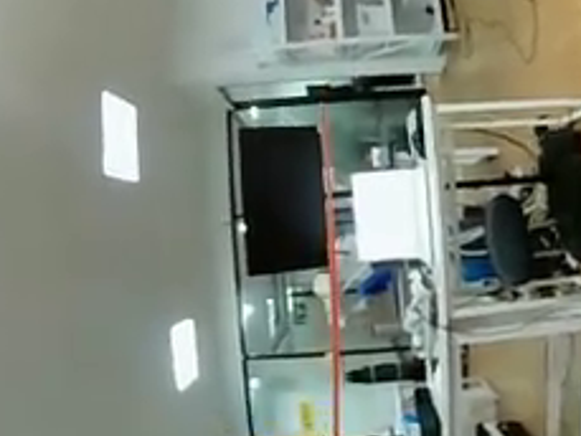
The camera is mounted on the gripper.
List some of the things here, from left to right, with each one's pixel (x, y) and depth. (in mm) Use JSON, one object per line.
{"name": "black monitor", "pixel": [280, 171], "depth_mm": 2199}
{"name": "white cardboard box", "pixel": [389, 206], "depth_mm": 2112}

